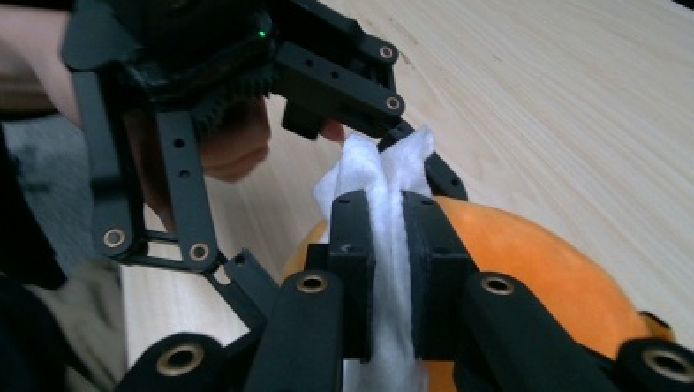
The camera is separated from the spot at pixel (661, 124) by 0.304 meters.
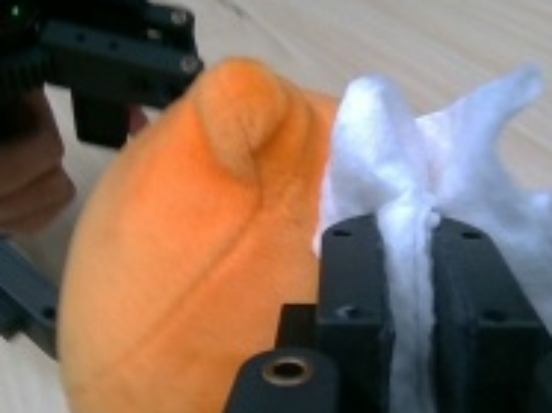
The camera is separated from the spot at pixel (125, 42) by 0.212 meters.
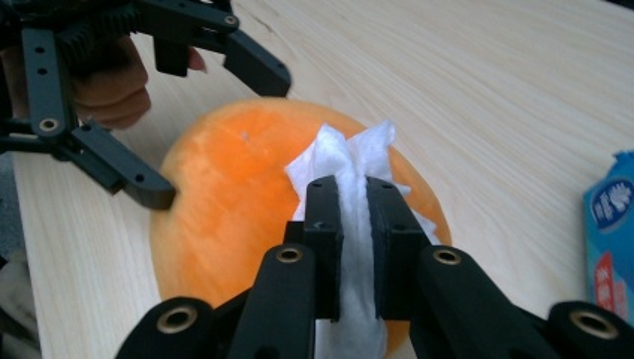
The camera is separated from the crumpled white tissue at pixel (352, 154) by 0.112 meters.
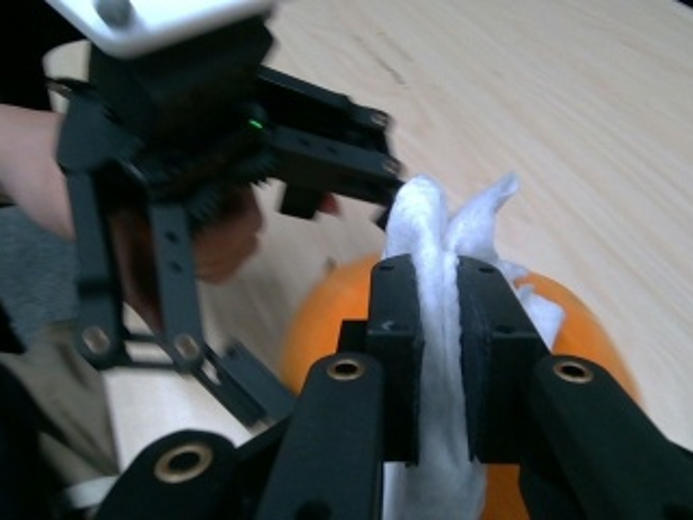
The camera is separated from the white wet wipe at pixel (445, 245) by 0.108 meters.
